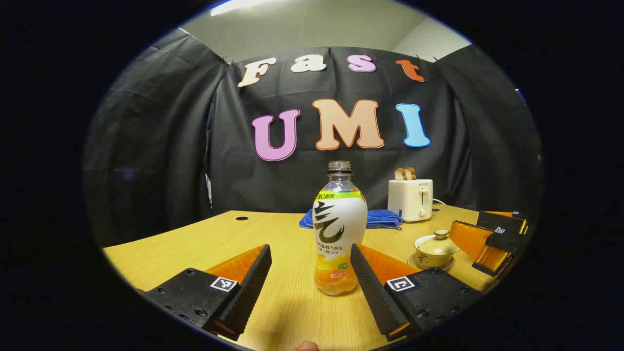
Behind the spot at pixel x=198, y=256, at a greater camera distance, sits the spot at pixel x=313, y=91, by 463 mm.
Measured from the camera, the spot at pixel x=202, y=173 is 711 mm away.
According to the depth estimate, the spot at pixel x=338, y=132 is 682 mm from the camera.
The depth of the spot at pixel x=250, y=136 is 734 mm.
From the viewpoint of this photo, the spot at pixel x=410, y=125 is 670 mm away.
